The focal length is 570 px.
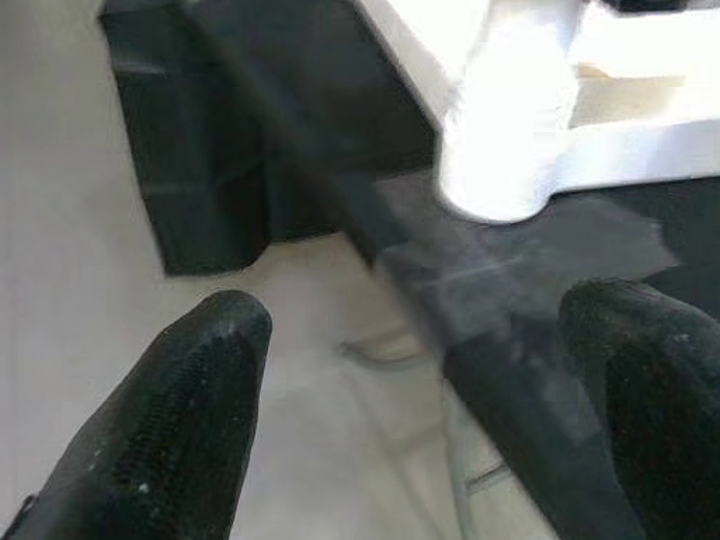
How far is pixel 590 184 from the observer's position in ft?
0.947

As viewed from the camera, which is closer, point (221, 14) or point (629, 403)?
point (629, 403)

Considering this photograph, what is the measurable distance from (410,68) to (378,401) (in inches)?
27.26

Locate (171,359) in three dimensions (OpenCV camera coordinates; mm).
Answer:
(-24, 12, 76)

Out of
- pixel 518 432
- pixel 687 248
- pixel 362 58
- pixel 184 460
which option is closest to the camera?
pixel 184 460

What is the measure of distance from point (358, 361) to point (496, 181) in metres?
0.801

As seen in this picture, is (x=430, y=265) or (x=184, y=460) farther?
(x=430, y=265)

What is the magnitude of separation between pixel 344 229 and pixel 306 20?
10.71 inches

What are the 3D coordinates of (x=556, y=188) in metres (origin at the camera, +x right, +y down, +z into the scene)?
(0.101, -0.042, 0.287)

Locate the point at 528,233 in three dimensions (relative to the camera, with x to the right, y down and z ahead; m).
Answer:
(0.081, -0.018, 0.270)

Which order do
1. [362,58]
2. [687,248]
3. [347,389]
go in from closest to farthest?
1. [687,248]
2. [362,58]
3. [347,389]

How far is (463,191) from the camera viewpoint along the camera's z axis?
0.272 metres

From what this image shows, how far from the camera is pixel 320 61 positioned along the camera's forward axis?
419 millimetres

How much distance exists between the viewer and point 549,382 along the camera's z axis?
0.208m

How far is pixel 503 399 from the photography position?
0.202 metres

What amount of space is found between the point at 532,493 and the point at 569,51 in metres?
0.168

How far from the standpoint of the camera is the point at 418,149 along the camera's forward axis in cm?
32.7

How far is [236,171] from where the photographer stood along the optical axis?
2.970 ft

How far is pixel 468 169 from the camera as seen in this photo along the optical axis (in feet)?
0.867

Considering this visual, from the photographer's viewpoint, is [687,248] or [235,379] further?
[687,248]

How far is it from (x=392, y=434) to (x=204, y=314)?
88.3cm

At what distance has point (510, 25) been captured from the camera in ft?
0.707

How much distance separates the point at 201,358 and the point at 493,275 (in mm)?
189
